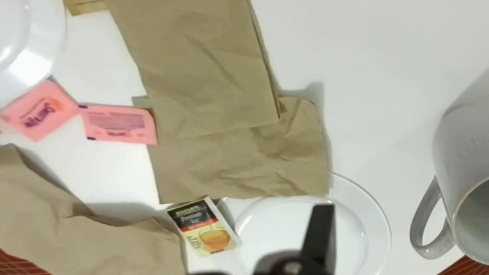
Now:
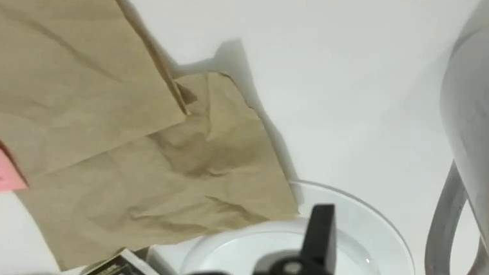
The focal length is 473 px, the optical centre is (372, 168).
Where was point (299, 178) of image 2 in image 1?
[334, 171]
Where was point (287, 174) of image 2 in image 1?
[328, 168]
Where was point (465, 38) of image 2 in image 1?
[452, 107]
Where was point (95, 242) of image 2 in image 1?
[187, 188]
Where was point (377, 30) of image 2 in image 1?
[403, 93]
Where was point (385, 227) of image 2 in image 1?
[379, 212]
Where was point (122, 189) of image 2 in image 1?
[220, 157]
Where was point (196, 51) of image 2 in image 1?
[295, 84]
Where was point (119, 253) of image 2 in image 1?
[203, 198]
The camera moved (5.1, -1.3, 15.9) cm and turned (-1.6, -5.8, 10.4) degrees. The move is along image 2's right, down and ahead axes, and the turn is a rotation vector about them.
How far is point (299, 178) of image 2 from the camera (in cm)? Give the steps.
Same point in image 1: (334, 171)
Lens distortion: small
Without the rotation = (334, 171) rotated by (1.6, 5.8, -10.4) degrees = (382, 160)
Shift in x = 382 - 299 = 83 px
Pixels from centre = 382 - 372 = 10 px
Depth = (focal length * move right - pixels from centre * move ahead) / shift = (473 * 5.1 - 10 * 15.9) / 83 = (2412.3 - 159) / 83 = 2253.3 / 83 = 27.1 cm
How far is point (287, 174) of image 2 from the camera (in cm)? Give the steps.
Same point in image 1: (328, 168)
Lens distortion: small
Without the rotation = (328, 168) rotated by (1.6, 5.8, -10.4) degrees = (375, 158)
Shift in x = 375 - 287 = 88 px
Pixels from centre = 375 - 372 = 3 px
Depth = (focal length * move right - pixels from centre * move ahead) / shift = (473 * 5.1 - 3 * 15.9) / 88 = (2412.3 - 47.7) / 88 = 2364.6 / 88 = 26.9 cm
